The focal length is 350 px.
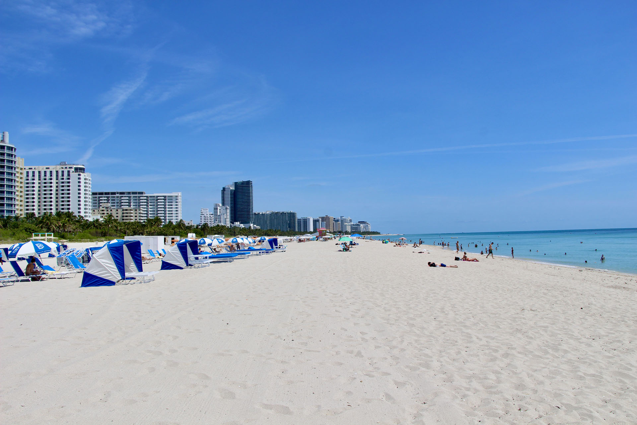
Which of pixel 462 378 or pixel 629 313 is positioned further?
pixel 629 313

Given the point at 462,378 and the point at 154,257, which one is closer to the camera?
the point at 462,378

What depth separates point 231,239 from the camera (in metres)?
39.9

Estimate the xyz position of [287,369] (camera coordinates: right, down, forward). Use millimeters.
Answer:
(-388, 1981, 4410)

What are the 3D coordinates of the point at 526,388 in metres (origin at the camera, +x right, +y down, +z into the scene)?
(2.37, 2.01, 3.99)

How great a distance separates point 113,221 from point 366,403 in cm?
7806

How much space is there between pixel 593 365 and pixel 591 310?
4.31m

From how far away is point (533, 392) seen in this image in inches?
153

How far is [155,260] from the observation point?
23828 mm

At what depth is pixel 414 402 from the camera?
360 centimetres

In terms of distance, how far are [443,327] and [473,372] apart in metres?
2.02

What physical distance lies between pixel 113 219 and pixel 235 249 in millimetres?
52083

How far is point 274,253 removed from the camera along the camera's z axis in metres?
31.7

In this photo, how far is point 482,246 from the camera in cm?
5609

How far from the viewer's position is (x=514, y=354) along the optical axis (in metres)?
5.04

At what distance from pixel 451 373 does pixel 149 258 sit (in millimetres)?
23542

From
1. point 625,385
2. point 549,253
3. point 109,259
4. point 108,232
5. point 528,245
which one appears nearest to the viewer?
point 625,385

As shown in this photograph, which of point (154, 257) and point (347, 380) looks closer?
point (347, 380)

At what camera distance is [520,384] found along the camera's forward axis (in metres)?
4.09

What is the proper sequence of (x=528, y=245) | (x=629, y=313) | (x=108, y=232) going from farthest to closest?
(x=108, y=232) > (x=528, y=245) > (x=629, y=313)

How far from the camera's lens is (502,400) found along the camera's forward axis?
368 centimetres

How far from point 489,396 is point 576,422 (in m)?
0.76

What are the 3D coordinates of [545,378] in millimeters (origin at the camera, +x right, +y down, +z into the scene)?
(2786, 2029, 4281)
